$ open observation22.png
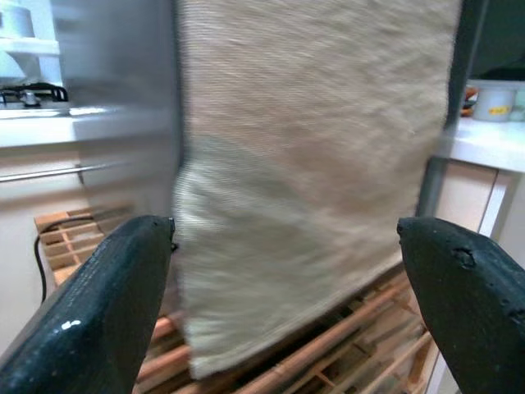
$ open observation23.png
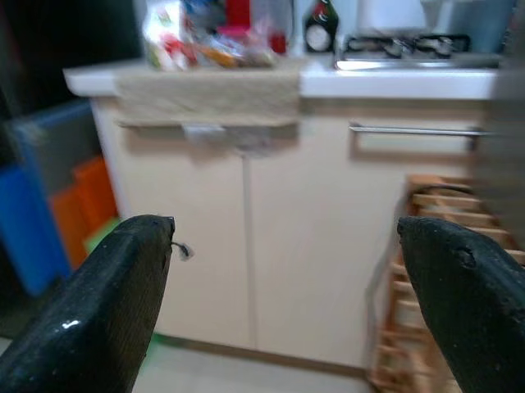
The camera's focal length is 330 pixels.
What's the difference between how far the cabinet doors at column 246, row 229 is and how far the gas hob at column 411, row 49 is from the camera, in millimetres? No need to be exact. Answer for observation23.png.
Approx. 124 millimetres.
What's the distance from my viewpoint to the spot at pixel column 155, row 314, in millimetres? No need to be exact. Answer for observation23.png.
Approx. 87 millimetres.
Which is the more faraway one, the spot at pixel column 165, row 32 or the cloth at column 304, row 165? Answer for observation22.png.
The cloth at column 304, row 165.
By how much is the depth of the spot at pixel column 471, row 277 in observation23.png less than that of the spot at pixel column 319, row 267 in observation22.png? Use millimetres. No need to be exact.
254 millimetres.
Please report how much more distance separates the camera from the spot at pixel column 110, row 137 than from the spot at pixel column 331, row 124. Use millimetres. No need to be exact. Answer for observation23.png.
Approx. 119 millimetres.
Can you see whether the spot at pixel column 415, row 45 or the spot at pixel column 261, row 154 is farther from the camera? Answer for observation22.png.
The spot at pixel column 415, row 45.
